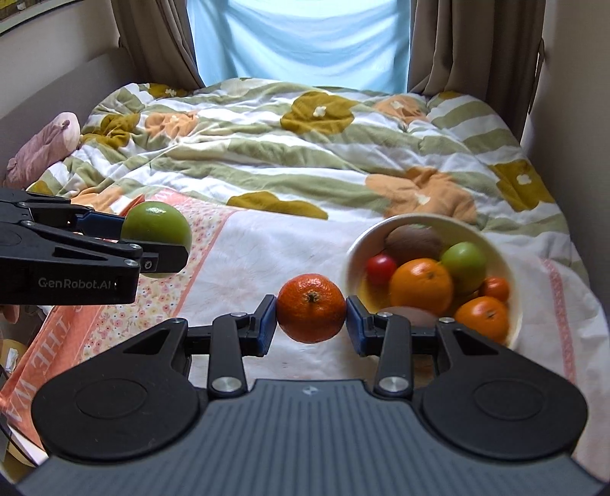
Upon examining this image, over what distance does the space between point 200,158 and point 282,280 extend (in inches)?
25.92

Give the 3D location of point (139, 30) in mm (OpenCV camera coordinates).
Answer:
(-905, -1095, 1020)

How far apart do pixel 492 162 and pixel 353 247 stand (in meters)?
0.77

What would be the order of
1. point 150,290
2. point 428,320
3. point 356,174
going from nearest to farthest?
point 428,320, point 150,290, point 356,174

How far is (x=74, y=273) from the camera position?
81 millimetres

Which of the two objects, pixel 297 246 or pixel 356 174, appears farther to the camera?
pixel 356 174

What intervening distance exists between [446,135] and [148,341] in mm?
915

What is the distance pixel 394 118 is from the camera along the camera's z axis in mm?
838

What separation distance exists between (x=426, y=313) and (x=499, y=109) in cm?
130.6

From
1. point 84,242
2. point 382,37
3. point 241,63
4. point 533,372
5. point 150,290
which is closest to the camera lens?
point 533,372

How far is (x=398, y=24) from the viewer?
1.03 m

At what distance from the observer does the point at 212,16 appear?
1.13 m

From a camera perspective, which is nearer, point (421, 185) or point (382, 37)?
point (421, 185)

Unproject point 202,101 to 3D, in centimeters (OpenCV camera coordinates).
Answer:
(-48.3, -60.8, 113.4)

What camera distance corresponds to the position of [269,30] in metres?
1.18

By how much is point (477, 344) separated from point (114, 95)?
151.6 centimetres

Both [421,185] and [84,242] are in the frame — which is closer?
[84,242]

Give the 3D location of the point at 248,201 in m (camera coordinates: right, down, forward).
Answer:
(-0.147, -0.082, 0.684)

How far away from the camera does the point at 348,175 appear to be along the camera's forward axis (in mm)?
694

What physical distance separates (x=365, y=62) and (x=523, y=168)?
3.049 feet

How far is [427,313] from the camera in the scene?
0.21 meters

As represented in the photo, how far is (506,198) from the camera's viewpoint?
63.1 cm

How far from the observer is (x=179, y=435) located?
0.127ft
